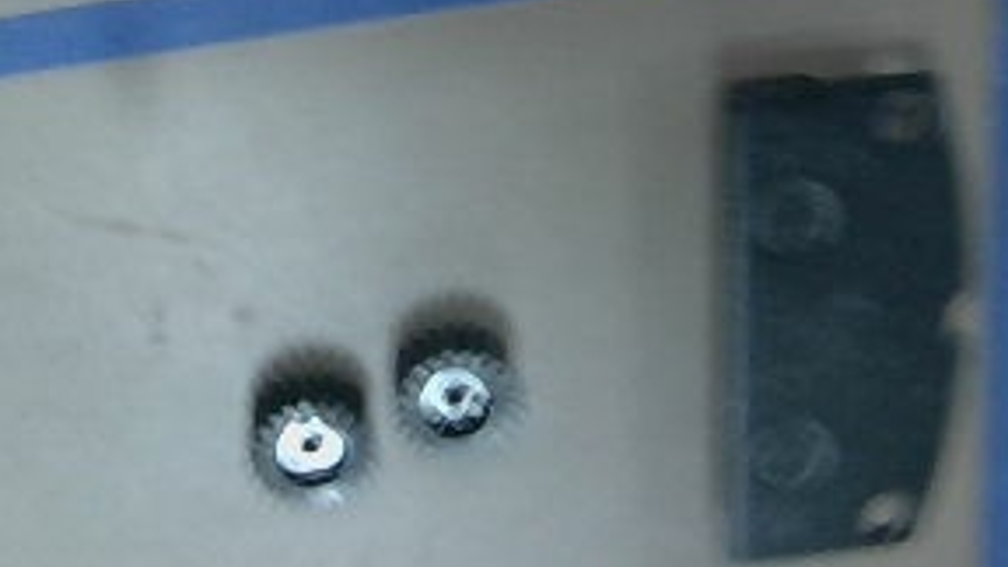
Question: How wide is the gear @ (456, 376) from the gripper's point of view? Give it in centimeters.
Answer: 2 cm

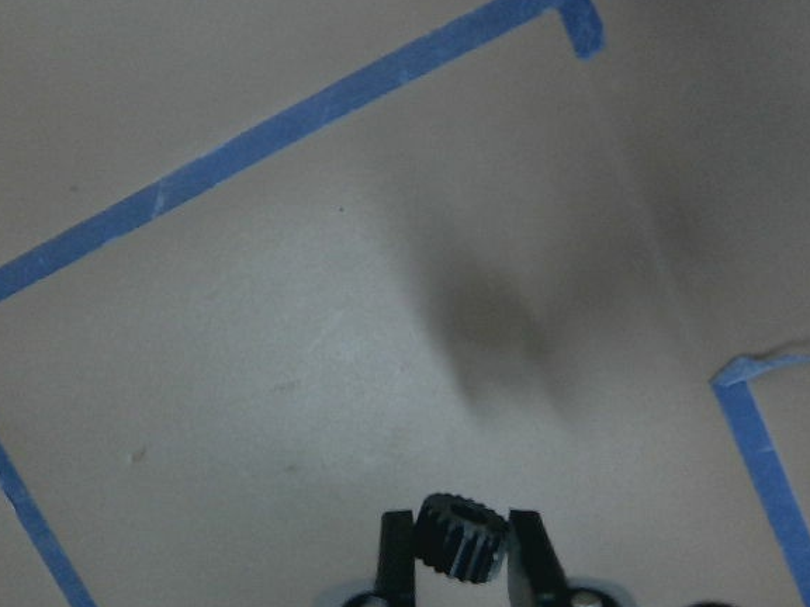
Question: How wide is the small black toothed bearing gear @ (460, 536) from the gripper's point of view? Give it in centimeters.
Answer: 2 cm

